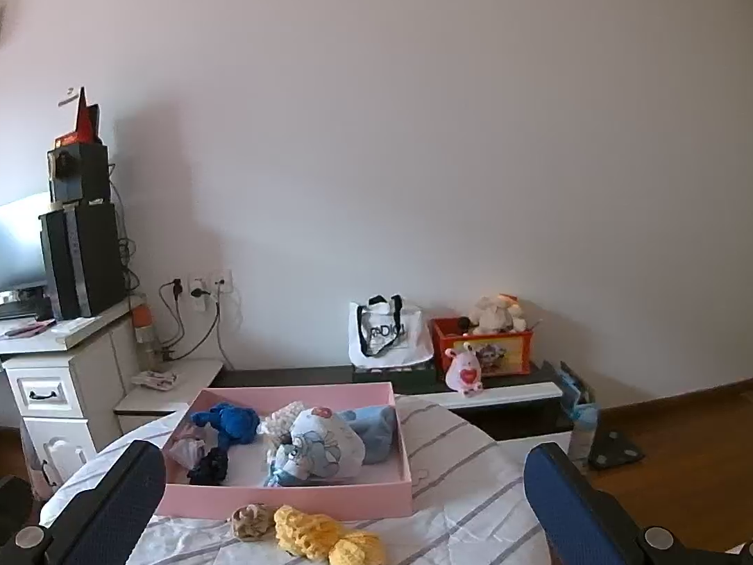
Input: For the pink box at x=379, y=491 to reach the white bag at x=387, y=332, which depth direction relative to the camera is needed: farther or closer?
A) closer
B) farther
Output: B)
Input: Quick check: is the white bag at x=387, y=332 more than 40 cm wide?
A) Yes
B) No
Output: B)
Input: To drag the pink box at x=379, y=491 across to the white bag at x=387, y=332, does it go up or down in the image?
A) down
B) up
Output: B)
